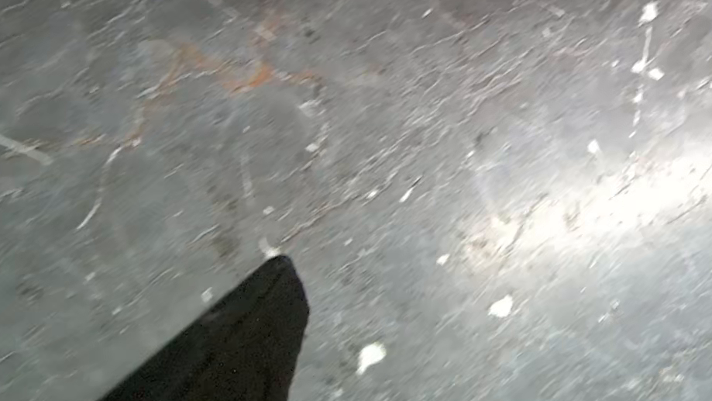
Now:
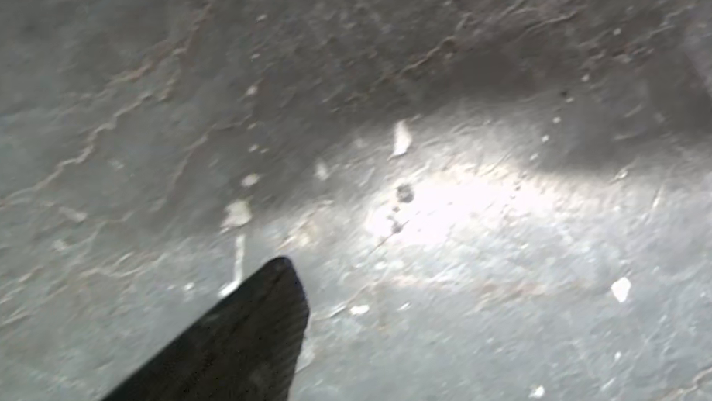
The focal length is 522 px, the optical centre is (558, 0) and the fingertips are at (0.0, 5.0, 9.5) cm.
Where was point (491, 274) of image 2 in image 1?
out of view
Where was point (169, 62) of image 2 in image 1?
out of view
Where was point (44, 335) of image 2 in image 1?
[528, 95]
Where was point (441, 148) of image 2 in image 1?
out of view
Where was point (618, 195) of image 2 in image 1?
out of view
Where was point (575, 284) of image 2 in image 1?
out of view
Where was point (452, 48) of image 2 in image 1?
out of view
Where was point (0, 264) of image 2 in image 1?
[512, 45]
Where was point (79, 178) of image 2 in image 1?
out of view
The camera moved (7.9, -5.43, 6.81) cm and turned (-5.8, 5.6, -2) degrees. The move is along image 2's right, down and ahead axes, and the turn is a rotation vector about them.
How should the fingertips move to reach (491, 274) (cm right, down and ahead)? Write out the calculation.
Same point in image 1: out of view, so can't triangulate
Depth by eye ≈ 11.7 cm
Right of the camera ≈ -1.5 cm
Down from the camera ≈ 5.8 cm
From the fingertips = (right, down, depth) - fingertips = (-1.5, 5.8, 11.7) - (0.0, 5.0, 9.5) = (-1.5, 0.8, 2.2) cm
If I closed now, would that point be between the fingertips? no
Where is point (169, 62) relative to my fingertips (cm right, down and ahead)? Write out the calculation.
Same point in image 1: out of view, so can't triangulate
Depth by eye ≈ 9.9 cm
Right of the camera = (x - centre x) * depth / focal length = (169 - 558) * 9.9 / 522 = -7.4 cm
Down from the camera = (y - centre y) * depth / focal length = (62 - 0) * 9.9 / 522 = 1.2 cm
From the fingertips = (right, down, depth) - fingertips = (-7.4, 1.2, 9.9) - (0.0, 5.0, 9.5) = (-7.4, -3.8, 0.4) cm
If I closed now, would that point be between the fingertips? no
